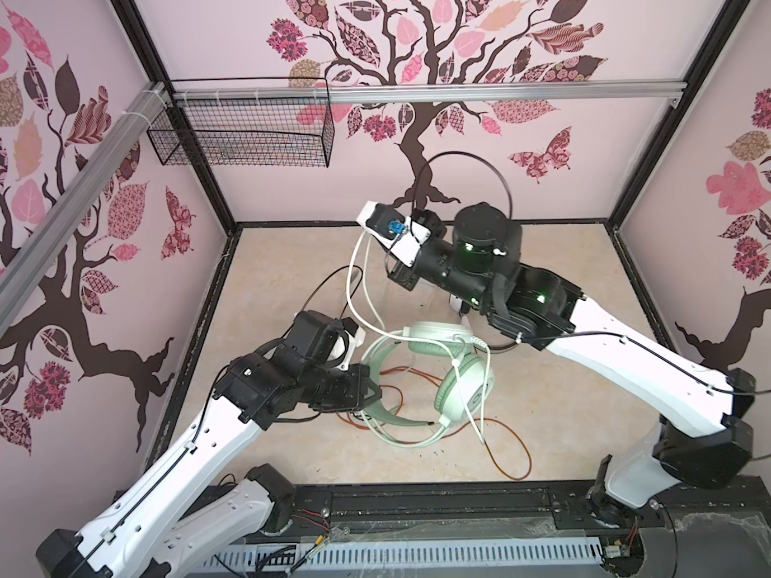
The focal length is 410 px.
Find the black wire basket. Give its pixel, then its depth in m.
(236, 122), 0.962 m
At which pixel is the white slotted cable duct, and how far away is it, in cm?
(403, 554), 71.8 cm
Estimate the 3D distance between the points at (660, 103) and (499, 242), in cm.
88.1
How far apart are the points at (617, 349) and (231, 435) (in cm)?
42.9
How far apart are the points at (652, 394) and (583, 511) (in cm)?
45.2
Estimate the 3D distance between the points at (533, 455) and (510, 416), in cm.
8.6
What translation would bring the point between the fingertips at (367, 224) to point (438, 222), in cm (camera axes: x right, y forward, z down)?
9.8, -4.9, 0.1
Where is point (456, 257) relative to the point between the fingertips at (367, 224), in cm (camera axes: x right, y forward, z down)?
11.1, -13.4, 4.8
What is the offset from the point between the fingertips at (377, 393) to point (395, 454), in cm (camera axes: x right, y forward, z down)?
2.7, 11.6, 16.2
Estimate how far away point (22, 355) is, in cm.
59.6
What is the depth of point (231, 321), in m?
1.028
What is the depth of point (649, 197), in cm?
114.3
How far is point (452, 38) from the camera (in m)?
0.867
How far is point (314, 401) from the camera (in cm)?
58.3
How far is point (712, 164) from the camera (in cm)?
85.7
